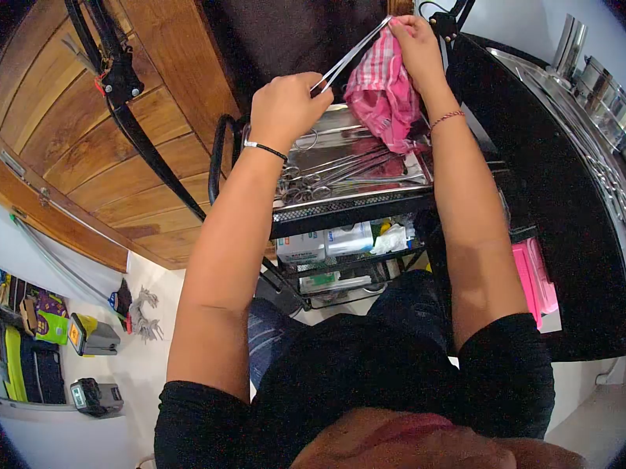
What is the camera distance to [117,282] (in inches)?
47.18

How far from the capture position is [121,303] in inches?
43.46

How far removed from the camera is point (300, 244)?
1.671 ft

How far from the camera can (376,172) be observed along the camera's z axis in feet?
1.35

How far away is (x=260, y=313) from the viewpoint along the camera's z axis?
0.60 meters

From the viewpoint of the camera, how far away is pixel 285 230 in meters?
0.32

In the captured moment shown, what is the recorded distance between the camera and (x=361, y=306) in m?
1.02
